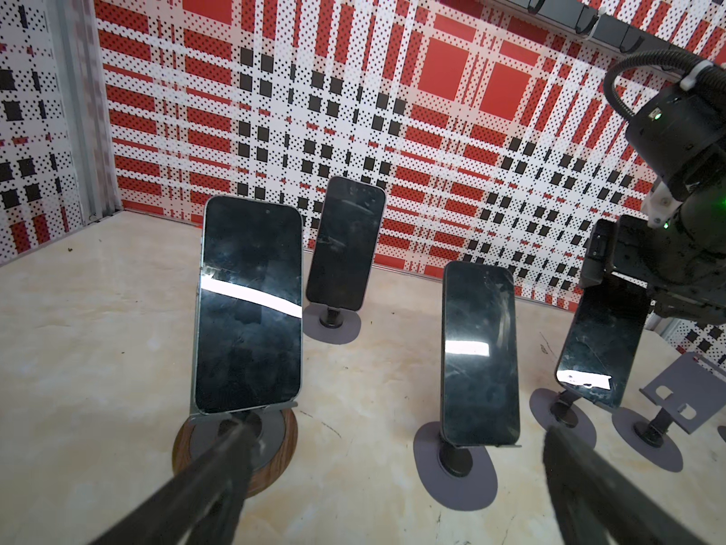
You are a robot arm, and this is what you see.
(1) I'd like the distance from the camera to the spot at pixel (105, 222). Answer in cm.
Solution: roughly 52.7 centimeters
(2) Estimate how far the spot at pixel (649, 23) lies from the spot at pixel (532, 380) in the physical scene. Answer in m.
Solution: roughly 0.565 meters
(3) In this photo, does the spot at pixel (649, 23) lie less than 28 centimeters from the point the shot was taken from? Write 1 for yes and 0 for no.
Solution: 0
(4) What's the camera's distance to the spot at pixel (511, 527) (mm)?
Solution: roughly 253 millimeters
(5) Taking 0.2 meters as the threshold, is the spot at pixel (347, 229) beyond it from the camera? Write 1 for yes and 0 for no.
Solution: 1
